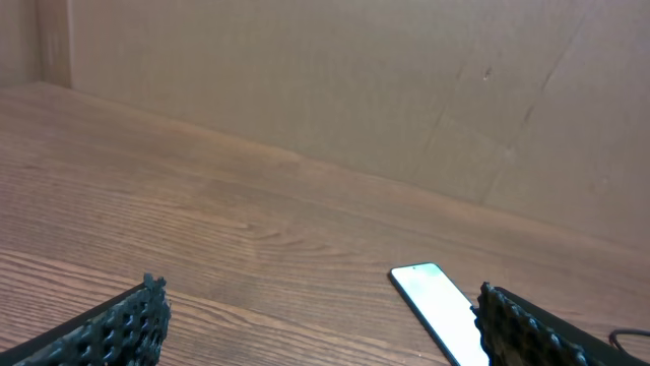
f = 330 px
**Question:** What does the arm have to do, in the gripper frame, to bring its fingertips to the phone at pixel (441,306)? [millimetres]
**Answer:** Right: 125 millimetres, down: 203 millimetres and forward: 190 millimetres.

